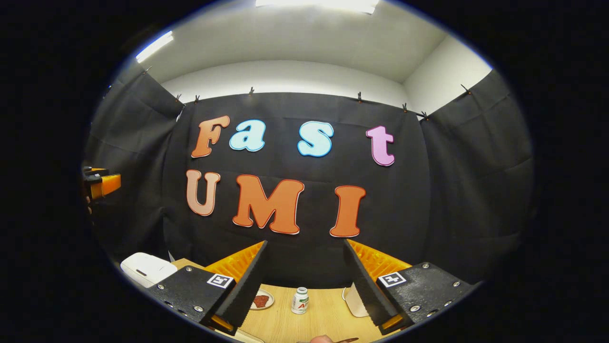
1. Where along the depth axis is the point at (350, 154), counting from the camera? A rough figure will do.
about 32 inches
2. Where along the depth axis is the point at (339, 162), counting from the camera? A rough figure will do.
about 31 inches
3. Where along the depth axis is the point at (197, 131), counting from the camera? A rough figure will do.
about 33 inches
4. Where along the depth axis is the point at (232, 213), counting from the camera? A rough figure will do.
about 28 inches
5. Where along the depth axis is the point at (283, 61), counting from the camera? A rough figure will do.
about 55 inches
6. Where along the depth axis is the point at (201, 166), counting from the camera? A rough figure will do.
about 31 inches
